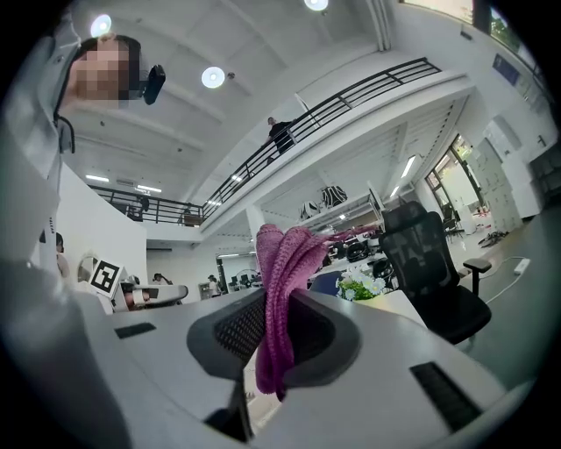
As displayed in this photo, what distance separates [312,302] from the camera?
7.6 cm

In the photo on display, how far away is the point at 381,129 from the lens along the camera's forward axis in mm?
1434

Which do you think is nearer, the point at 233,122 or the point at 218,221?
the point at 218,221

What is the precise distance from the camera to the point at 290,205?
404.0 cm

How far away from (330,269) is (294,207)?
2660 millimetres

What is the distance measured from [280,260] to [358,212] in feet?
19.740

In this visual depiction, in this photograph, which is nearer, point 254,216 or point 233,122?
point 254,216

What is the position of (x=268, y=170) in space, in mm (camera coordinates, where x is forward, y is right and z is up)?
(2420, -189, 987)

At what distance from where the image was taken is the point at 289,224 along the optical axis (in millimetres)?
5169

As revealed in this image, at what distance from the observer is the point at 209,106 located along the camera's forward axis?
3.375 m

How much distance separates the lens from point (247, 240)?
5933mm

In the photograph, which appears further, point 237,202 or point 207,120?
point 207,120

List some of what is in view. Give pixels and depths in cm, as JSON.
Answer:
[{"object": "purple cloth", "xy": [285, 281], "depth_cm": 9.3}]

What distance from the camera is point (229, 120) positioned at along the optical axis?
4.009m

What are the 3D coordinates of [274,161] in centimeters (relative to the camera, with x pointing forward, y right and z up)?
(235.4, -7.1, 113.7)

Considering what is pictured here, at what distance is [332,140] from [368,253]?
179.2cm

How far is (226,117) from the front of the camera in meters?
4.048

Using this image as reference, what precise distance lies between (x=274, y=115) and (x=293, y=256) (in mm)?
5177
